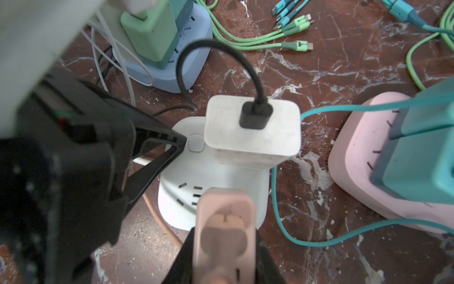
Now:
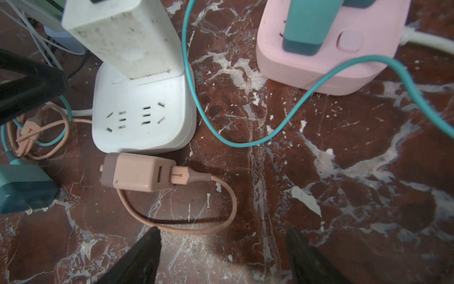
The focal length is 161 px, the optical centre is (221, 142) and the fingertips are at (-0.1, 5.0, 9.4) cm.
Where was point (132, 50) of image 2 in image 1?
[248, 160]
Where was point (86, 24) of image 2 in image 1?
[232, 150]
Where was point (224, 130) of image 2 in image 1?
[285, 221]
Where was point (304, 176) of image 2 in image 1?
out of view
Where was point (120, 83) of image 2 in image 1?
[199, 153]
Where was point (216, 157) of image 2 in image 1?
[273, 246]
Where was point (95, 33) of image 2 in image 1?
[233, 152]
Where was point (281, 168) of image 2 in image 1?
[335, 276]
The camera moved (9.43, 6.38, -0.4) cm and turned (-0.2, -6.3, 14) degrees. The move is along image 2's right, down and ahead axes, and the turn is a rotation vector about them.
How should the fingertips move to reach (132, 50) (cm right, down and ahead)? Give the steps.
Same point in image 1: (248, 160)
Lens distortion: small
With the camera's turn undone = (248, 160) rotated by (0.2, 6.3, -14) degrees = (270, 150)
Shift in x = 270 - 132 = 138 px
Pixels from centre = 270 - 221 = 49 px
Depth = (focal length × move right - pixels from centre × move ahead) / shift = (161 × 9.43 - 49 × (-0.4)) / 138 = (1518.23 - (-19.6)) / 138 = 1537.83 / 138 = 11.1 cm
Right of the camera ≈ -6.1 cm
Down from the camera ≈ -5.9 cm
From the fingertips = (right, down, depth) - fingertips = (-6.1, -5.9, 11.1) - (-0.1, 5.0, 9.4) = (-6.0, -10.9, 1.7) cm
Would closing now pinch that exact spot? no
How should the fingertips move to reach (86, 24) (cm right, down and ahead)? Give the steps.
Same point in image 1: (232, 150)
Lens distortion: small
With the camera's turn undone = (232, 150) rotated by (0.2, 6.3, -14) degrees = (251, 144)
Shift in x = 251 - 86 = 165 px
Pixels from centre = 251 - 221 = 30 px
Depth = (focal length × move right - pixels from centre × move ahead) / shift = (161 × 9.43 - 30 × (-0.4)) / 165 = (1518.23 - (-12)) / 165 = 1530.23 / 165 = 9.3 cm
Right of the camera ≈ -7.8 cm
Down from the camera ≈ -6.4 cm
From the fingertips = (right, down, depth) - fingertips = (-7.8, -6.4, 9.3) - (-0.1, 5.0, 9.4) = (-7.7, -11.4, -0.1) cm
Would closing now pinch that exact spot? no
